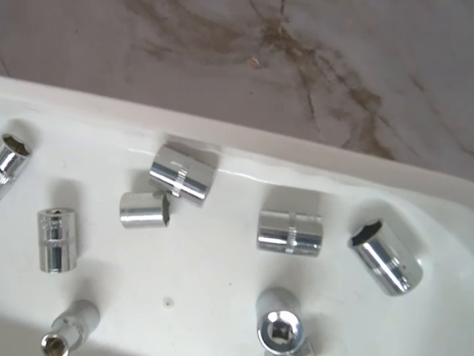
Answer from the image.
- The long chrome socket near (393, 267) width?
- 0.6 in
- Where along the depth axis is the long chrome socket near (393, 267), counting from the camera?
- 5.7 in
